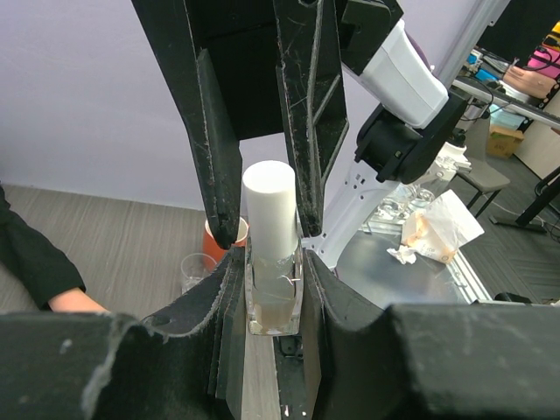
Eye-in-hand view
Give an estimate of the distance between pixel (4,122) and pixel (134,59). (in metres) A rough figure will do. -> 0.30 metres
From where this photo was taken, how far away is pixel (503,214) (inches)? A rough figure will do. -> 115 inches
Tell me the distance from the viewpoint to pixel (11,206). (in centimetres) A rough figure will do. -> 67 centimetres
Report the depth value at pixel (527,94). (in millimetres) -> 3618 millimetres
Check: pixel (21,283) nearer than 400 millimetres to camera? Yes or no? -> No
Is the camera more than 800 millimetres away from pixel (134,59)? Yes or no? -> No
